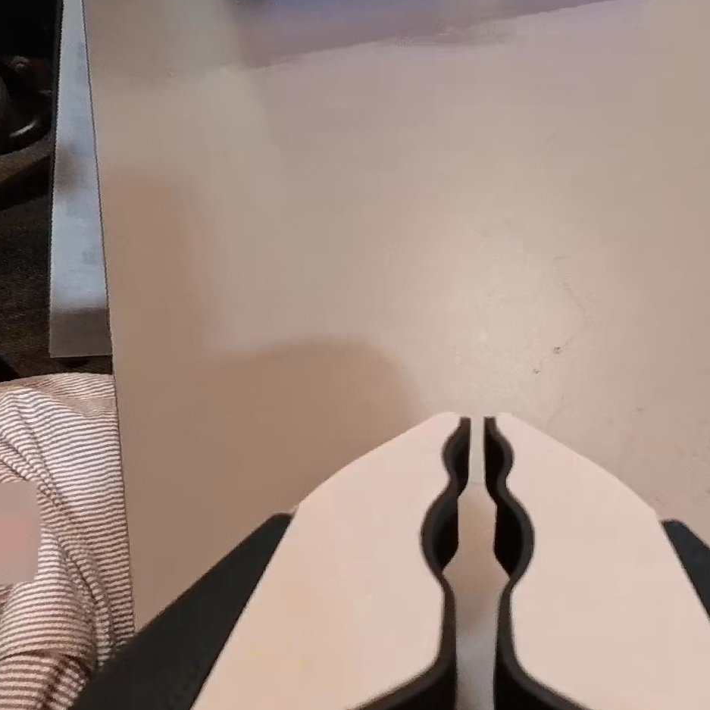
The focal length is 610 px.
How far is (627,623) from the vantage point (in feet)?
0.223

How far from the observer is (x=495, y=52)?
0.350m

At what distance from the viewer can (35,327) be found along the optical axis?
50.49 inches

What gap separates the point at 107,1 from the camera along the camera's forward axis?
0.419m

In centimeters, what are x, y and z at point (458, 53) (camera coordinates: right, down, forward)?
(6.3, -15.7, 35.3)

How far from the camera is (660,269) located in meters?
0.234

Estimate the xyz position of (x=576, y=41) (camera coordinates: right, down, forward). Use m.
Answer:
(0.128, -0.169, 0.349)

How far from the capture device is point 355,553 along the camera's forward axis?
0.087 metres

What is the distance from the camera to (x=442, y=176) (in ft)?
0.943

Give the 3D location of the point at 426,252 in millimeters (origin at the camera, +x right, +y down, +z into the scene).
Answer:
(34, -39, 258)

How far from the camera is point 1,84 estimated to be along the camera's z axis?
33.8cm

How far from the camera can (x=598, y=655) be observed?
0.064 metres
